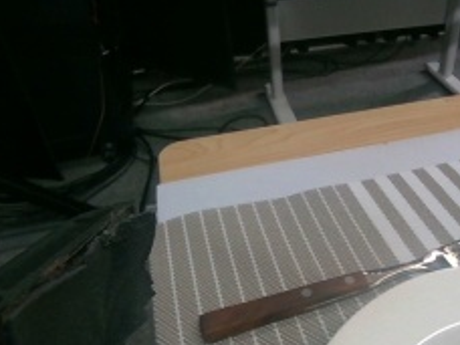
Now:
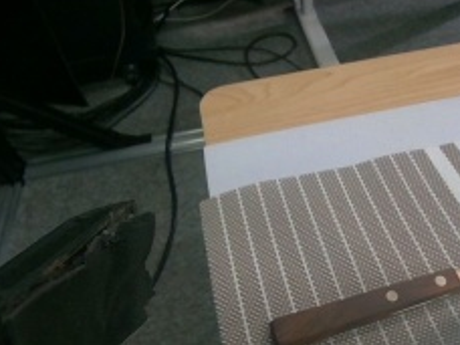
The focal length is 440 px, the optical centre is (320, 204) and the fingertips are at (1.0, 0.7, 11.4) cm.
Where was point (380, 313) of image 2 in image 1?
[295, 307]
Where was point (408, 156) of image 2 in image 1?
[333, 189]
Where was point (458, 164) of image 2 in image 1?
[376, 194]
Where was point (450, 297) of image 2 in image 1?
[360, 295]
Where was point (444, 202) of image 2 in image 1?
[361, 223]
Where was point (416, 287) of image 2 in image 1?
[328, 286]
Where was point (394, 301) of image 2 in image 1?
[308, 297]
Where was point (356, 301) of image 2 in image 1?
[275, 298]
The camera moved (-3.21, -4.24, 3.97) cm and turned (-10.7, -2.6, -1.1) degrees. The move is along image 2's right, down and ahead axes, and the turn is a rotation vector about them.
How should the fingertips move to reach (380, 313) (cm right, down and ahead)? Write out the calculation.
Same point in image 1: (295, 307)
Lens distortion: small
With the camera's turn undone = (295, 307) rotated by (10.7, 2.6, 1.1) degrees = (314, 223)
Parallax in y = 223 - 313 = -90 px
Pixels from centre = 223 - 204 = 19 px
Depth = (focal length * move down - pixels from centre * move ahead) / parallax = (440 * (-4.24) - 19 * 3.97) / (-90) = (-1865.6 - 75.43) / (-90) = -1941.03 / (-90) = 21.6 cm
Right of the camera = (x - centre x) * depth / focal length = (380 - 320) * 21.6 / 440 = 2.9 cm
Down from the camera = (y - centre y) * depth / focal length = (313 - 204) * 21.6 / 440 = 5.4 cm
Offset = (right, down, depth) - fingertips = (2.9, 5.4, 21.6) - (1.0, 0.7, 11.4) = (1.9, 4.7, 10.2) cm
Between the fingers? no
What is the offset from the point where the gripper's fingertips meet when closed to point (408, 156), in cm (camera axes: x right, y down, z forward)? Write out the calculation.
Same point in image 1: (333, 189)
Lens distortion: small
With the camera's turn undone = (333, 189) rotated by (10.7, 2.6, 1.1) degrees = (355, 106)
Parallax in x = 355 - 408 = -53 px
Pixels from centre = 355 - 320 = 35 px
Depth = (focal length * move right - pixels from centre * move ahead) / parallax = (440 * (-3.21) - 35 * 3.97) / (-53) = (-1412.4 - 138.95) / (-53) = -1551.35 / (-53) = 29.3 cm
Right of the camera = (x - centre x) * depth / focal length = (408 - 320) * 29.3 / 440 = 5.9 cm
Down from the camera = (y - centre y) * depth / focal length = (156 - 204) * 29.3 / 440 = -3.2 cm
Offset = (right, down, depth) - fingertips = (5.9, -3.2, 29.3) - (1.0, 0.7, 11.4) = (4.9, -3.9, 17.9) cm
Between the fingers? no
